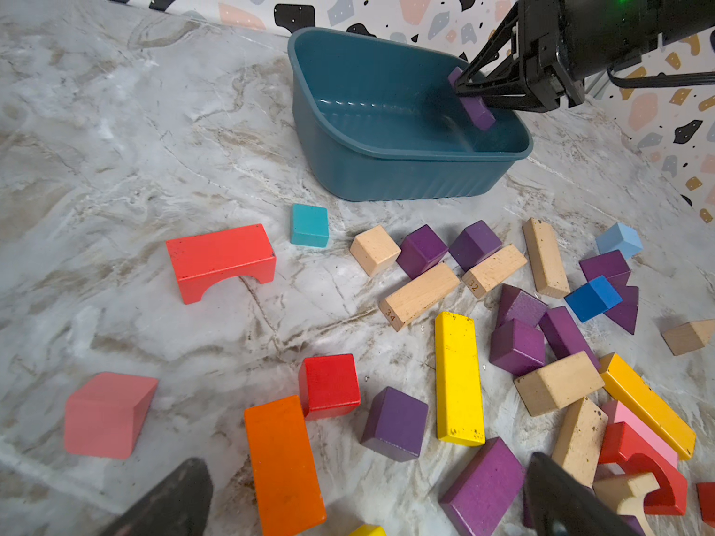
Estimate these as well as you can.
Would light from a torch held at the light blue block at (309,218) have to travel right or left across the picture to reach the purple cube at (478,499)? right
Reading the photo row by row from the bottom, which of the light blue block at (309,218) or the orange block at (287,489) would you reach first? the orange block
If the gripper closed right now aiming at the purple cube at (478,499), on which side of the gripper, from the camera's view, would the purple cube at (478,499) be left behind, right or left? right
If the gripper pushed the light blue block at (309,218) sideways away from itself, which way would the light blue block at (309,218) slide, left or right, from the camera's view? left
